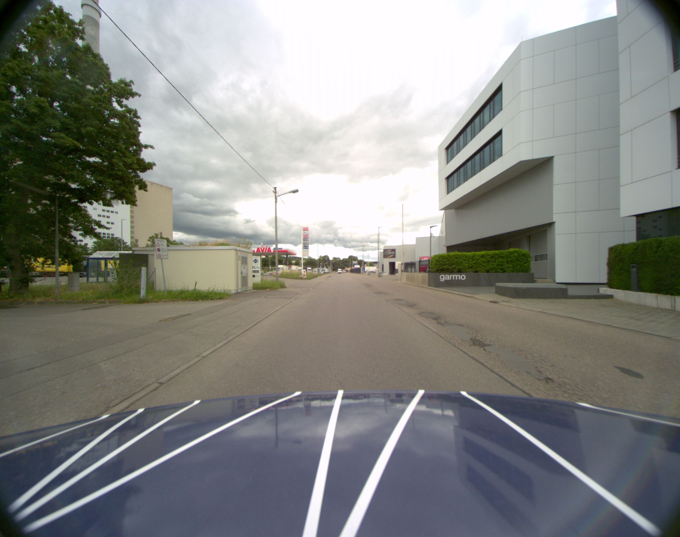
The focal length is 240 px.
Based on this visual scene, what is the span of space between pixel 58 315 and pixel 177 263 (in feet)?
19.1

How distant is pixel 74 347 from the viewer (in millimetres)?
5167

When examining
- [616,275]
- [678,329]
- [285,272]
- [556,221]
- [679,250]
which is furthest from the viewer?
[285,272]

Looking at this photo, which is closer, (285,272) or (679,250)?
(679,250)

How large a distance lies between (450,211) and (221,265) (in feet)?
88.9

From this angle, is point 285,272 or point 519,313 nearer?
point 519,313

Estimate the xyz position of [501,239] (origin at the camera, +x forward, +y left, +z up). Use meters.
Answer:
(23.67, -15.85, 3.19)

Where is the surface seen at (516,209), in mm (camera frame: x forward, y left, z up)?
(18636, -13710, 4791)

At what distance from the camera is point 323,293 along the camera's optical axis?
16.8 meters

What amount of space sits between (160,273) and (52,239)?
5216 mm

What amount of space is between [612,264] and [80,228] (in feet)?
87.7

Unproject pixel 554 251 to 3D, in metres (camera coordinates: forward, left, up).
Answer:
(15.61, -13.93, 1.29)

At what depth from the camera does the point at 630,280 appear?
873 cm

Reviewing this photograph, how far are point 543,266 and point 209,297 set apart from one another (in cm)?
2258

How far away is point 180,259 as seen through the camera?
14.2 metres

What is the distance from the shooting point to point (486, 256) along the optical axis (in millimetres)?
16807

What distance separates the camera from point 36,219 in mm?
12016

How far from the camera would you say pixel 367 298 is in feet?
43.6

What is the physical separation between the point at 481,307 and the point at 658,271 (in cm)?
518

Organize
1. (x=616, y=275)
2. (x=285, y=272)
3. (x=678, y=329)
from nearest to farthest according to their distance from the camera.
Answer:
(x=678, y=329) → (x=616, y=275) → (x=285, y=272)

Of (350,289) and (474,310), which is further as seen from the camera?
(350,289)

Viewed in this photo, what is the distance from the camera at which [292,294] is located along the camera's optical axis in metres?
16.4

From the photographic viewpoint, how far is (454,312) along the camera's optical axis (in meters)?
8.66
